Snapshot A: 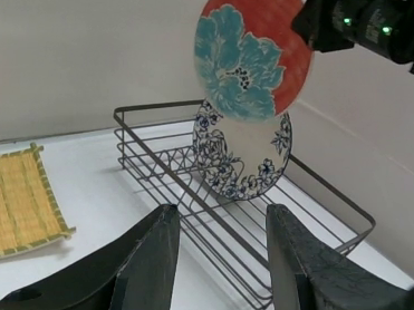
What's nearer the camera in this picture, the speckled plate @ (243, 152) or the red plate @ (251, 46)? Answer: The red plate
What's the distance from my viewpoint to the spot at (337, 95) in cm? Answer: 86.2 cm
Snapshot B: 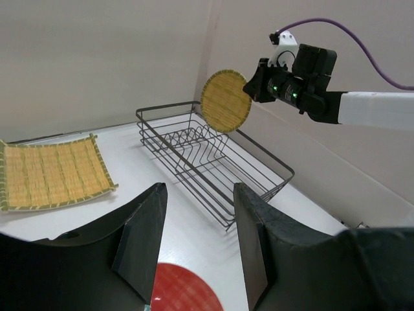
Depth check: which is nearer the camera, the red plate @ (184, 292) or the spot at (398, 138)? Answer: The red plate @ (184, 292)
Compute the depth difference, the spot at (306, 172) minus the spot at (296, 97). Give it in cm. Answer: 32.7 cm
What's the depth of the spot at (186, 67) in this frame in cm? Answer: 92.3 cm
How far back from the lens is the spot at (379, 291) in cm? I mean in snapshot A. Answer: 7.1 cm
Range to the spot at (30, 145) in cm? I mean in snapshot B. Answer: 63.5 cm
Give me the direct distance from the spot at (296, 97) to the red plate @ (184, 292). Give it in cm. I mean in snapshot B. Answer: 41.5 cm
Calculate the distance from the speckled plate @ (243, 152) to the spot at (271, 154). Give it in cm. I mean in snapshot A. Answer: 5.8 cm
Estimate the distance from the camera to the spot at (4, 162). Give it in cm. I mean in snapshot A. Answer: 69.0 cm
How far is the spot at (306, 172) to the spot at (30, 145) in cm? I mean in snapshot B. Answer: 79.6 cm
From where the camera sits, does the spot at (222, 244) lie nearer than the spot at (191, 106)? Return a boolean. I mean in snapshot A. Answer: True
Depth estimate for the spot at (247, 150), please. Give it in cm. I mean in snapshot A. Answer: 75.3 cm
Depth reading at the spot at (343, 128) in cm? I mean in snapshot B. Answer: 71.0 cm
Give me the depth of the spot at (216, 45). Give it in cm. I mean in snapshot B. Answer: 91.2 cm
